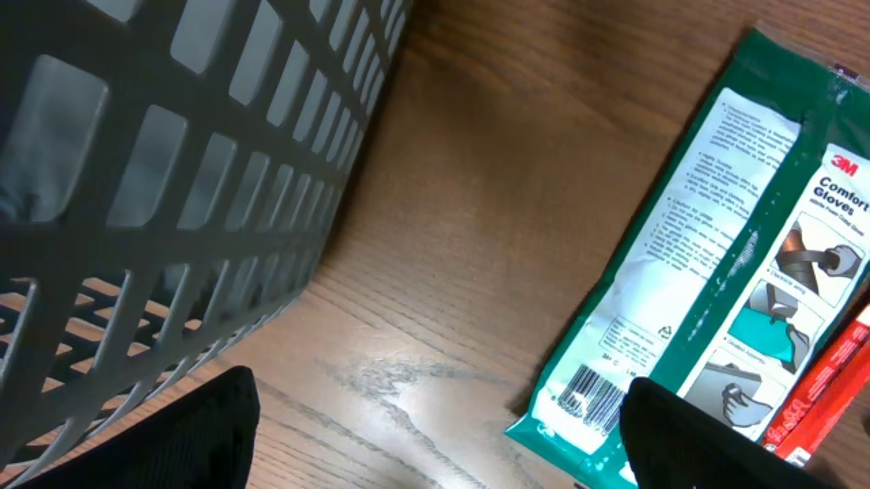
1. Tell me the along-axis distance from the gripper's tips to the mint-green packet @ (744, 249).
6.5 inches
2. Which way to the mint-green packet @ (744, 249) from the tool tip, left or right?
Right
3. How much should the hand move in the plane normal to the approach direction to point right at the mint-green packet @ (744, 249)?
Right 7.3 inches, then down 1.8 inches
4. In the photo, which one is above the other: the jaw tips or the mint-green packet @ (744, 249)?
The mint-green packet @ (744, 249)
